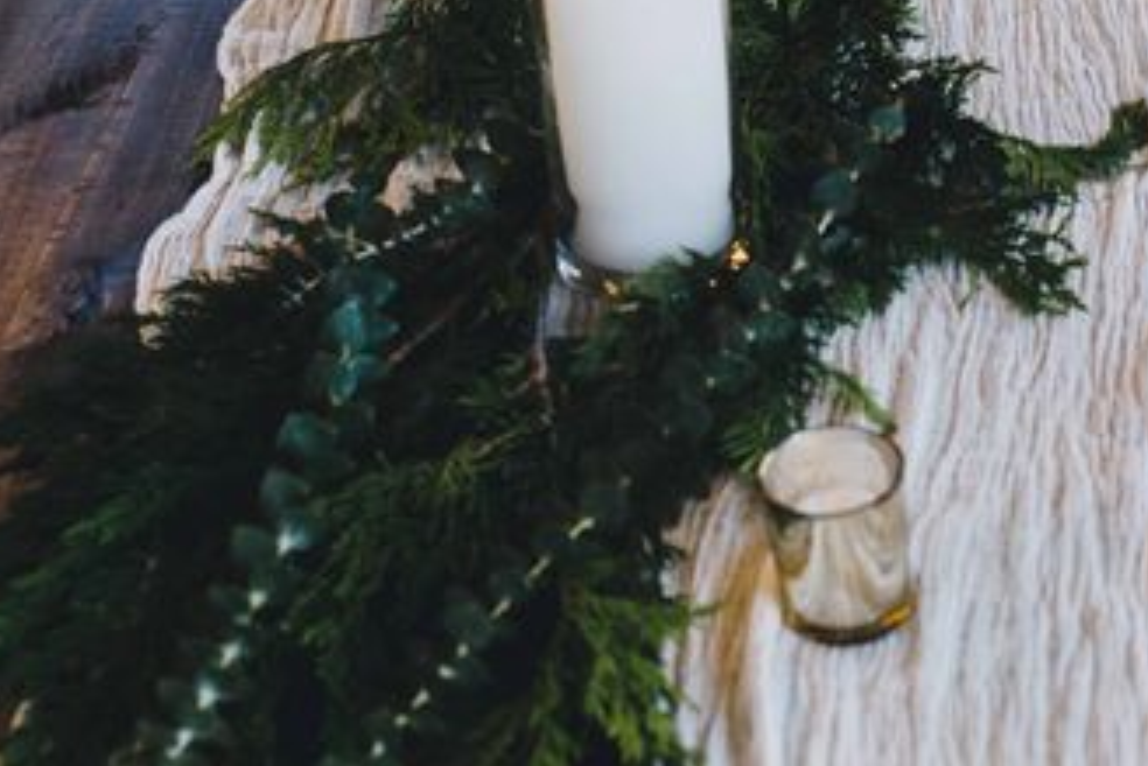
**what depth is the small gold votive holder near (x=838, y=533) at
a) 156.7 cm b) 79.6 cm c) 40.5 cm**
a)

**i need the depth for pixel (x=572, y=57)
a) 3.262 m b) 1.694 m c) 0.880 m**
b)

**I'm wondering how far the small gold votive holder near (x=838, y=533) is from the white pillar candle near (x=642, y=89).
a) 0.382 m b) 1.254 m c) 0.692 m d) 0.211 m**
d)

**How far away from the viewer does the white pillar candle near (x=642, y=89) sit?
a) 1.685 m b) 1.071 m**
a)

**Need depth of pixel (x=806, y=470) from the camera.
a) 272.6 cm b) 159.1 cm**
b)

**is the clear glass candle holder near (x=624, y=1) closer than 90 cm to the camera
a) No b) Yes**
a)

